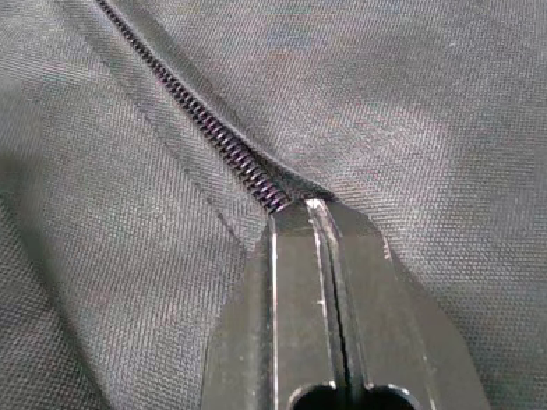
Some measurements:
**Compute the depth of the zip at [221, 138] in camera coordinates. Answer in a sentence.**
Relative to the camera, the zip at [221, 138] sits at a depth of 4.3 inches.

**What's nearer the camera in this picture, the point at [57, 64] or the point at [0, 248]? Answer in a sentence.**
Comparing the point at [57, 64] and the point at [0, 248], the smaller distance from the camera belongs to the point at [0, 248].

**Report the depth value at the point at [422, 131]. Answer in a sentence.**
Measured from the camera, the point at [422, 131] is 4.1 inches away.

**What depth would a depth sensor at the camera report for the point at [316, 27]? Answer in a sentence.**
In this image, the depth of the point at [316, 27] is roughly 4.7 inches.

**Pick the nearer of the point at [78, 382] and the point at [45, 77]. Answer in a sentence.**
Of the point at [78, 382] and the point at [45, 77], the camera is closer to the point at [78, 382].

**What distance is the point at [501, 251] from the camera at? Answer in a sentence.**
The distance from the camera to the point at [501, 251] comes out to 3.7 inches.

